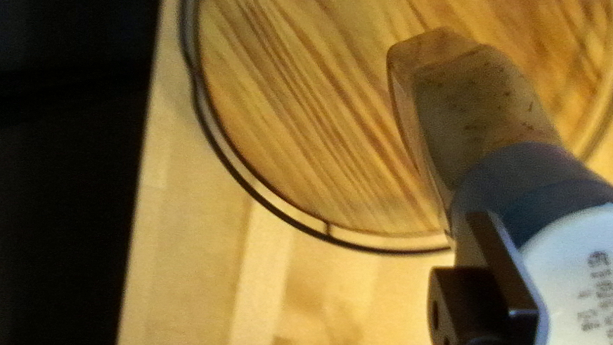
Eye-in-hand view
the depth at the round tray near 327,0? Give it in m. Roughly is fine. 0.41
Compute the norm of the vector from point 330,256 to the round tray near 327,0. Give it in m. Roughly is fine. 0.16
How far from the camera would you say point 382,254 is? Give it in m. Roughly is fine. 0.47
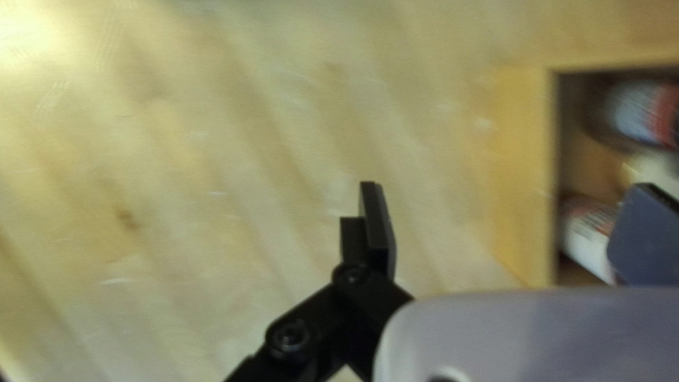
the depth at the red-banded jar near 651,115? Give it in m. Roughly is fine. 0.23
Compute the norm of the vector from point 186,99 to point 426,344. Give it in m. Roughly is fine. 0.26
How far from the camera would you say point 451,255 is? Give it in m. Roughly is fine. 0.33
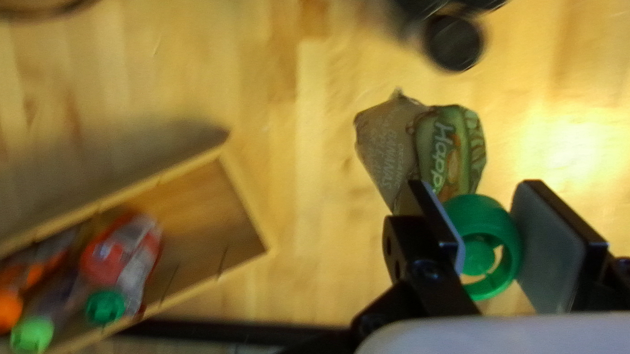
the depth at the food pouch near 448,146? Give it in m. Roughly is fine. 0.20
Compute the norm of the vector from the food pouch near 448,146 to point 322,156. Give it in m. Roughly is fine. 0.29
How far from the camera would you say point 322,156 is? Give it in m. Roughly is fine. 0.49
